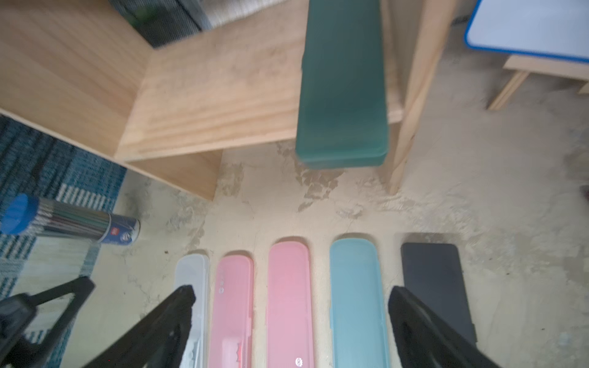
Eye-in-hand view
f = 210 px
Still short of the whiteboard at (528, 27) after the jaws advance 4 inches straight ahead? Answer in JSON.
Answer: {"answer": true}
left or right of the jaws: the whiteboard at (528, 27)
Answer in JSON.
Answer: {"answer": "right"}
